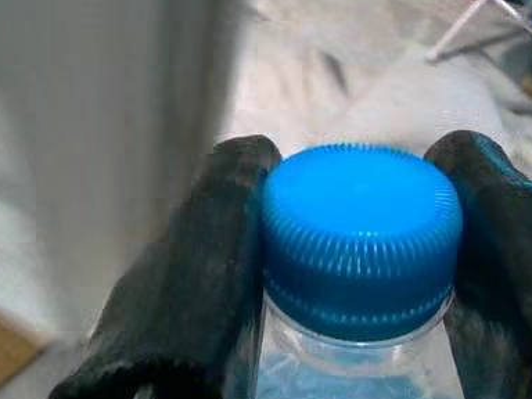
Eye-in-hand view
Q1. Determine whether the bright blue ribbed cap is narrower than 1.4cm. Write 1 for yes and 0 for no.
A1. 0

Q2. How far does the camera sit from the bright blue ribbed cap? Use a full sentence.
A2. From the lens, the bright blue ribbed cap is about 7cm away.

